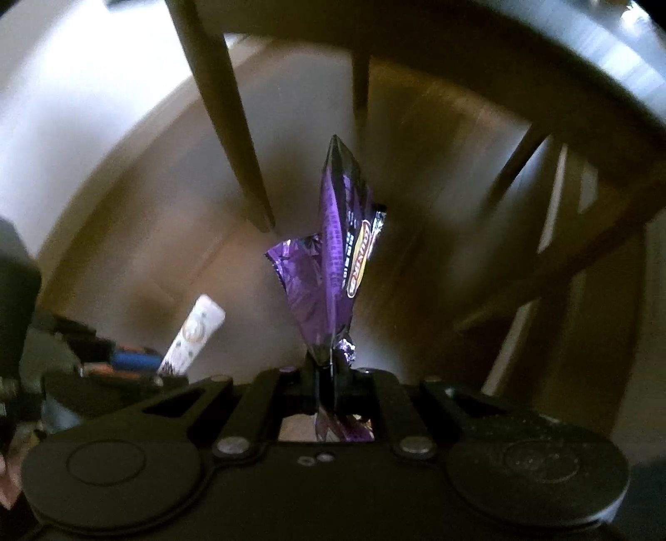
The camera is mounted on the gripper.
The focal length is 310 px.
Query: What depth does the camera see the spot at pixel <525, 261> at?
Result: Somewhere near 0.467 metres.
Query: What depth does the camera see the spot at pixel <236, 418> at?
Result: Somewhere near 0.066 metres.
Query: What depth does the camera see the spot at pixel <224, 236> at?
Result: Somewhere near 0.515 metres.
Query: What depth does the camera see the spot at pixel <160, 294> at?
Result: Somewhere near 0.495 metres.
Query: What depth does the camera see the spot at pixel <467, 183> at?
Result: Somewhere near 0.515 metres.
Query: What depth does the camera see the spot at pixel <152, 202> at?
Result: Somewhere near 0.558 metres.
